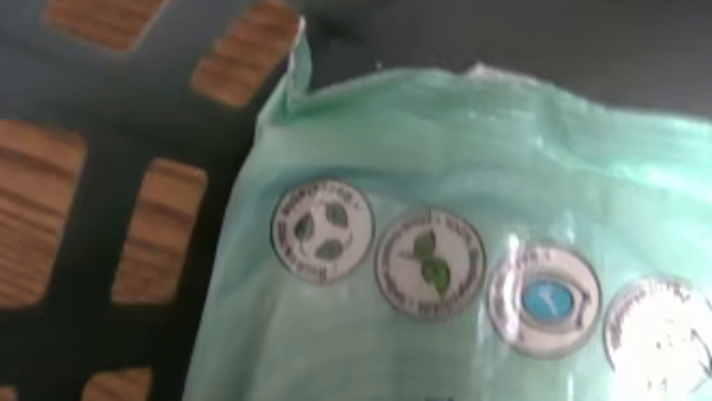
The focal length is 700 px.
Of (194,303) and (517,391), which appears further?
(194,303)

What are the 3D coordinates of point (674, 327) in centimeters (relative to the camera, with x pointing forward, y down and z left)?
(8.5, 1.6, -4.1)

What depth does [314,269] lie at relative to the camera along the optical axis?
0.313 feet

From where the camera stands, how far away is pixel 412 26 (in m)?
0.10

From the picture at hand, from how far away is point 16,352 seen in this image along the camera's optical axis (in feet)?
0.29

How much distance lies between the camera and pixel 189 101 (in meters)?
0.10

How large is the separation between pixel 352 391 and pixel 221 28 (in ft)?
0.16

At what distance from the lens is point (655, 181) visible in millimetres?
90

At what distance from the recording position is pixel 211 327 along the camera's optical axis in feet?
0.33

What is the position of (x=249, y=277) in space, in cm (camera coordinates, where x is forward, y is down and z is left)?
(9.8, 1.1, 1.4)

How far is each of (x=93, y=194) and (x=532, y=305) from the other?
0.188 feet

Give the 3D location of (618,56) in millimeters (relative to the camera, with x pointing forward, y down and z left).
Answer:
(98, -21, -38)

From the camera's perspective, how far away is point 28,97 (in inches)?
3.06

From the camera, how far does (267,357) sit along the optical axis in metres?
0.10

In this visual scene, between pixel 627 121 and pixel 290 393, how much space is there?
5.9 cm

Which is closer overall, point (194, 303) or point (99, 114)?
point (99, 114)

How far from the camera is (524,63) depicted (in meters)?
0.10

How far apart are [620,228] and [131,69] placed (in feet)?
0.21

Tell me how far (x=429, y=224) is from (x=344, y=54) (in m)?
0.03
